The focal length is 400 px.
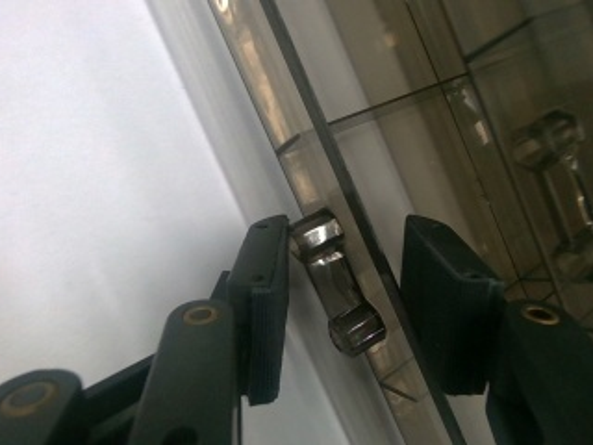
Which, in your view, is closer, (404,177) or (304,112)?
(304,112)

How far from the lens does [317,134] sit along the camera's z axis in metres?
0.100

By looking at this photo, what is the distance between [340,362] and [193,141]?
0.222ft

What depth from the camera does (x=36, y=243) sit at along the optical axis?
0.091 metres

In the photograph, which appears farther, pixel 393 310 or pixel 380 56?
pixel 380 56

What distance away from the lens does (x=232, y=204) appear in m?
0.108

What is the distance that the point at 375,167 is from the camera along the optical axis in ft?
0.379

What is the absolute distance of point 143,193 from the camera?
0.101 metres

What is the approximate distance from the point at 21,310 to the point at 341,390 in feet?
0.248

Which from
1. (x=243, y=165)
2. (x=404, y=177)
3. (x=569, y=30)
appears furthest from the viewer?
(x=404, y=177)

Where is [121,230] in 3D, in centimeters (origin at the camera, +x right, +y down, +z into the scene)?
(-4.2, 0.2, 9.8)

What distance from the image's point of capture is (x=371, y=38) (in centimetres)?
11.6

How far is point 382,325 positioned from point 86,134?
82mm

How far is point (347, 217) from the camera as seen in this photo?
0.319ft

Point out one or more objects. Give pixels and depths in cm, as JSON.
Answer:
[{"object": "drawer handle", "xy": [332, 282], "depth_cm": 8.9}]

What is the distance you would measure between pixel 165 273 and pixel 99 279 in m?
0.015

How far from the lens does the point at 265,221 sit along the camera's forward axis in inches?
3.55

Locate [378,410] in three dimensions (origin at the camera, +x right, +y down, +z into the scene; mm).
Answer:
(21, 47, 101)
